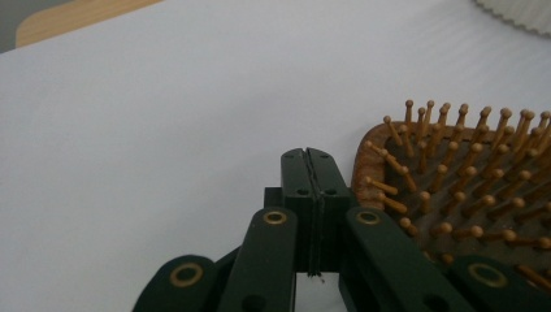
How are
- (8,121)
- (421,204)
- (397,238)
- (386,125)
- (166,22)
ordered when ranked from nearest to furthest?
1. (397,238)
2. (421,204)
3. (386,125)
4. (8,121)
5. (166,22)

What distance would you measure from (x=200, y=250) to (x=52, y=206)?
86 millimetres

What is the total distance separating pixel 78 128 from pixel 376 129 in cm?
17.2

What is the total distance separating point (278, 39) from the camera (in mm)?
199

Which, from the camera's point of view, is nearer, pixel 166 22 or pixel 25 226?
pixel 25 226

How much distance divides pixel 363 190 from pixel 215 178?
7.8 centimetres

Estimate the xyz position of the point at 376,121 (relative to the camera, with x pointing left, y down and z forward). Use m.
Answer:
(-0.055, -0.019, 0.156)

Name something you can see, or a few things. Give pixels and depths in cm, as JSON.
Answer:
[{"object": "hairbrush", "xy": [455, 189], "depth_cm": 9.7}]

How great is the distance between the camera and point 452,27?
0.19m

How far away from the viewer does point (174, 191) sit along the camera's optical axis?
0.473ft

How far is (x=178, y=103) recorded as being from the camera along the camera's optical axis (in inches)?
6.91

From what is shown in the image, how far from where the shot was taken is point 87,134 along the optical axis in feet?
0.55

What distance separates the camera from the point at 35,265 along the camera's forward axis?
130 millimetres

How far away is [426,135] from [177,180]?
0.392 ft

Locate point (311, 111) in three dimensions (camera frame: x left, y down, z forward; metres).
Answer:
(-0.020, -0.026, 0.164)

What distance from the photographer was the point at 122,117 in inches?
6.83

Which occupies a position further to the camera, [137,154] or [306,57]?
[306,57]

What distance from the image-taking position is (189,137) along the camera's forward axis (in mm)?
161
